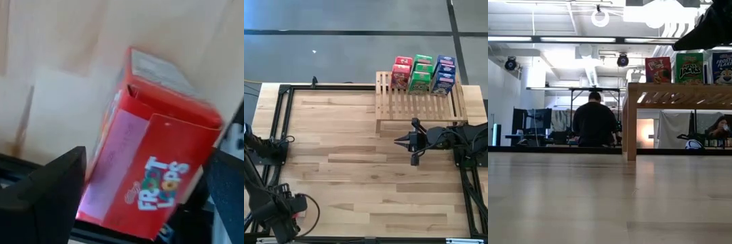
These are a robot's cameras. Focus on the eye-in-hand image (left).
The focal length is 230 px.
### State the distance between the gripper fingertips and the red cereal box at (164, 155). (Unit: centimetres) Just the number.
1.5

